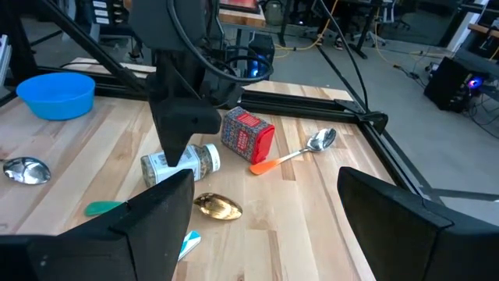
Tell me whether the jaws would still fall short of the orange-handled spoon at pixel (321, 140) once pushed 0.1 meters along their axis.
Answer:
yes
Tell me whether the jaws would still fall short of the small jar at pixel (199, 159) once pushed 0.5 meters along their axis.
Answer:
no
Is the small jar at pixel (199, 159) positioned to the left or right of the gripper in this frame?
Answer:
left
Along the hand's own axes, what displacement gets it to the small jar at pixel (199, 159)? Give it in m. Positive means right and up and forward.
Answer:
(-0.082, -0.101, +0.240)
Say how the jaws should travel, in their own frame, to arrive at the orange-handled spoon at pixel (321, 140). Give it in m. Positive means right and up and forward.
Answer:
(+0.128, -0.117, +0.357)
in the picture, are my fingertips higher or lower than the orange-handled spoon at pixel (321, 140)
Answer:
lower
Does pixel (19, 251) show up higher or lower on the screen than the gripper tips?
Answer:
lower
